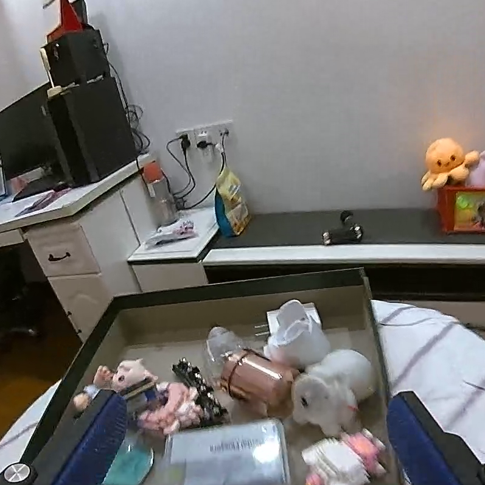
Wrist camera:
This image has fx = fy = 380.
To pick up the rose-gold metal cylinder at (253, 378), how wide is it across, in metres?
Maybe 0.039 m.
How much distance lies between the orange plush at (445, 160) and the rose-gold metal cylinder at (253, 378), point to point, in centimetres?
roughly 104.3 cm
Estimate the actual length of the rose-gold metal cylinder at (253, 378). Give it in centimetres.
Probably 6.0 cm.
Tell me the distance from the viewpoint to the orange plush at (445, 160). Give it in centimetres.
That's 100.2 cm.
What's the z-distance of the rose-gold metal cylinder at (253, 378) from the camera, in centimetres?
It's roughly 29.5 cm from the lens.
